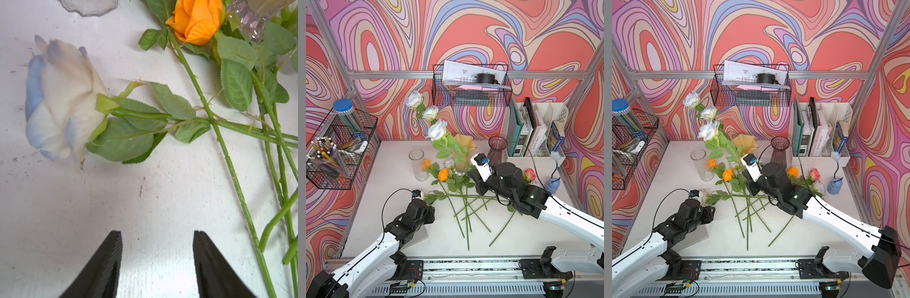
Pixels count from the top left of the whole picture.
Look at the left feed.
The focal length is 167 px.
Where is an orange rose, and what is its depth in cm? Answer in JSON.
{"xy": [197, 20], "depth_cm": 17.5}
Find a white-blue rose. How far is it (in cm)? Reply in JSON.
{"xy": [61, 103], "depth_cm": 9.5}
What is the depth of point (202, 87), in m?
0.205
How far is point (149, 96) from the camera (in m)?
0.178
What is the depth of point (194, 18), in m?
0.174
